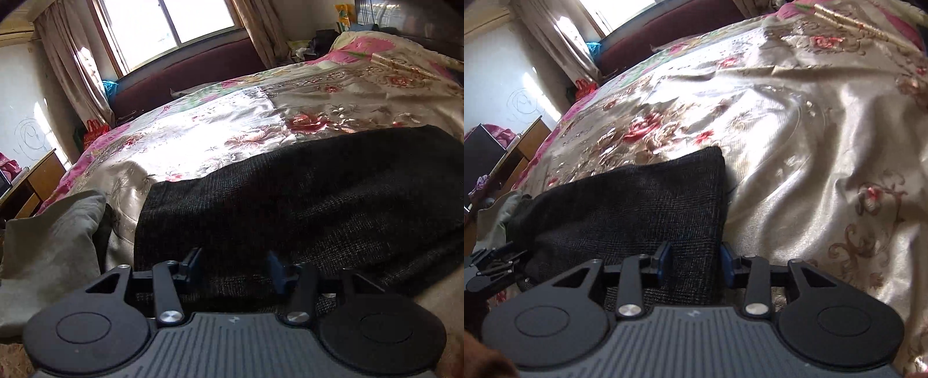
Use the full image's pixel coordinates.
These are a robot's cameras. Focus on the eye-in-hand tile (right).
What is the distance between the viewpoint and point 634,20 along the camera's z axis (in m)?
1.621

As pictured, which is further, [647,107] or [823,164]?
[647,107]

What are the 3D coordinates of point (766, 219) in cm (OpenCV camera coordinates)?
(5.6, 1.8, 15.8)

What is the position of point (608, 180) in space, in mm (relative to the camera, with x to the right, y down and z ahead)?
(-92, -18, 219)

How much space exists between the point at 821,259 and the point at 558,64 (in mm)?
2789

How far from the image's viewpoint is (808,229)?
13.7cm

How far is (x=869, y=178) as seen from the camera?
131mm

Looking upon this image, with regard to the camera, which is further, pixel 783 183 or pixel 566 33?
pixel 566 33

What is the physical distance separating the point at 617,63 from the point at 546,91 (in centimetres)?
91.2

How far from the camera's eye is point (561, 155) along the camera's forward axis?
54.4cm

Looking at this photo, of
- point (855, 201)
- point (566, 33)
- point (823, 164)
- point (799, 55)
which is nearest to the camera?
point (855, 201)

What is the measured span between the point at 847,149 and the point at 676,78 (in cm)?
48.5

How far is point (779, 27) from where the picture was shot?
458 millimetres

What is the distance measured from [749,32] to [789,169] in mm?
642

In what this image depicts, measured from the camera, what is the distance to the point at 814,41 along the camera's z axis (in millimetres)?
338

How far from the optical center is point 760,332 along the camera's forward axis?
46 millimetres

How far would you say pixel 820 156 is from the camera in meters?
0.169

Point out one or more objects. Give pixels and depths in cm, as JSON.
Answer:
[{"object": "pants", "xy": [637, 210], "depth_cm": 18.5}, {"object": "bedspread", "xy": [812, 130], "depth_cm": 19.1}]
